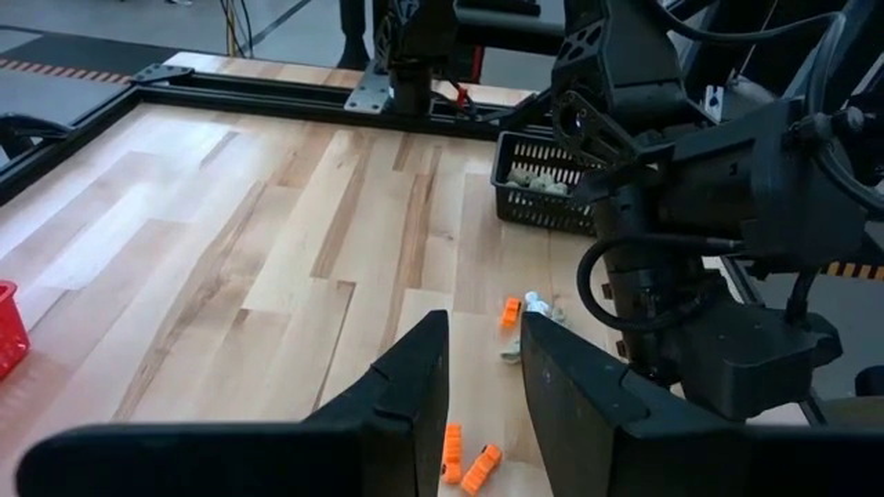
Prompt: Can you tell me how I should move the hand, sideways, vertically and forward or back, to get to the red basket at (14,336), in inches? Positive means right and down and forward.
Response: -12, 4, 7

